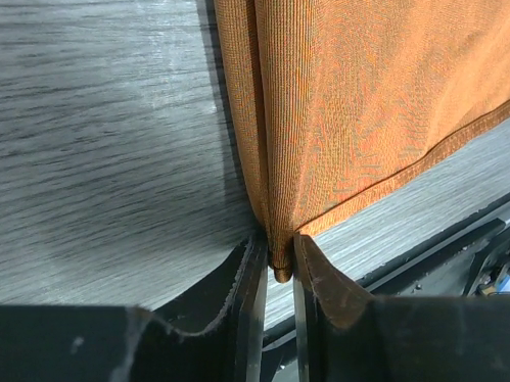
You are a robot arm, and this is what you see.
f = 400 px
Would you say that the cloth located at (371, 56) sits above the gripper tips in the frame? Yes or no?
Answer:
Yes
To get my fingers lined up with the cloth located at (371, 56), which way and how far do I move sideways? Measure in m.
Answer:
0.034 meters to the right
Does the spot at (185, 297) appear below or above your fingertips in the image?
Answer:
Below
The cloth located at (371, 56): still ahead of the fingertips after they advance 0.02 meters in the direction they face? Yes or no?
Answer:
Yes
